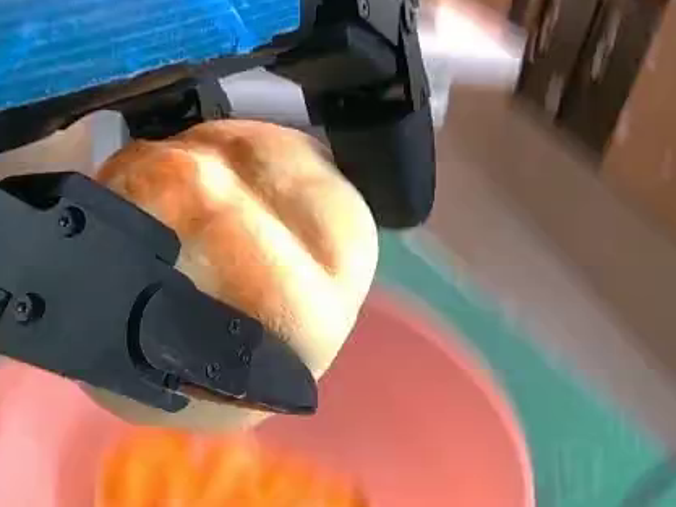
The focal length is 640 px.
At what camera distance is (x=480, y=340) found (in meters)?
0.449

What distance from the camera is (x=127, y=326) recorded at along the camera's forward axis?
0.285ft

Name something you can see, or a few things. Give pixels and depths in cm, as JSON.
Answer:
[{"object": "pale bread roll", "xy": [260, 240], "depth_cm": 12.5}]

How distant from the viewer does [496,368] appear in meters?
0.427

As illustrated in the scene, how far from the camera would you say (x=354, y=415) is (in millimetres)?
286

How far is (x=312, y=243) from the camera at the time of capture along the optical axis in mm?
134

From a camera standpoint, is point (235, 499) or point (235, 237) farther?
point (235, 499)

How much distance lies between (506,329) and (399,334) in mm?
204

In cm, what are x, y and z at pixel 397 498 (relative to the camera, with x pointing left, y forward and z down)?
(-2.4, 25.9, 9.7)

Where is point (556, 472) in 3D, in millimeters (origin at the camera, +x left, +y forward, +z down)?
(-121, 362, 121)

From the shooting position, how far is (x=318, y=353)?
131mm

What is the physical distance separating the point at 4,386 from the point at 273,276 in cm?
13.9

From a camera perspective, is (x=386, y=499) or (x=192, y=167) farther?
(x=386, y=499)

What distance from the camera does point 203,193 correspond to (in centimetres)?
12.4

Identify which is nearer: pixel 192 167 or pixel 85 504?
pixel 192 167

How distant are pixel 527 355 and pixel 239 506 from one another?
0.899 feet

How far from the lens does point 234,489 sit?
23.3 cm

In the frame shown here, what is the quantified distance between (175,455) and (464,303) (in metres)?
0.292
